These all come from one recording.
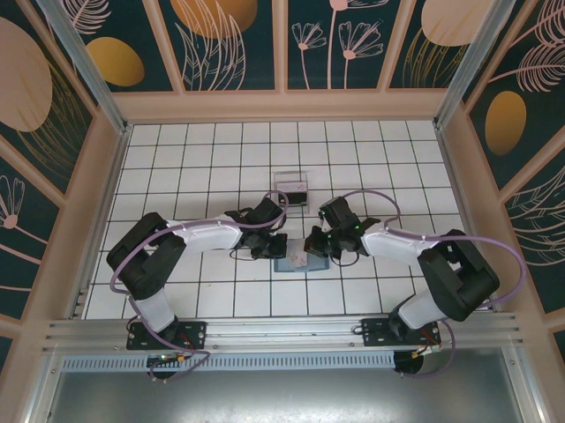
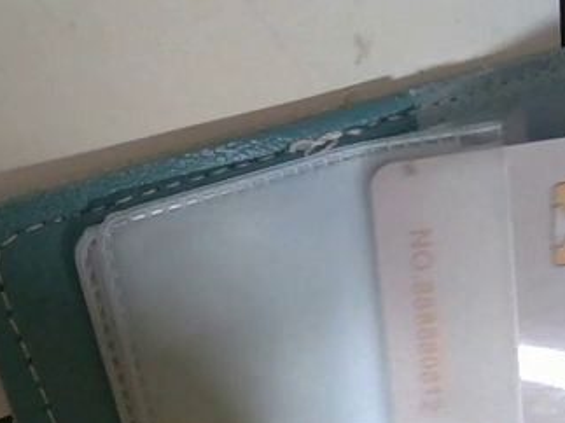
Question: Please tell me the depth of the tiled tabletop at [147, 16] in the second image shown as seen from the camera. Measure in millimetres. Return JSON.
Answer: {"value_mm": 77}

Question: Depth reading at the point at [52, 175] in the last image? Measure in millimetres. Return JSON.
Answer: {"value_mm": 76}

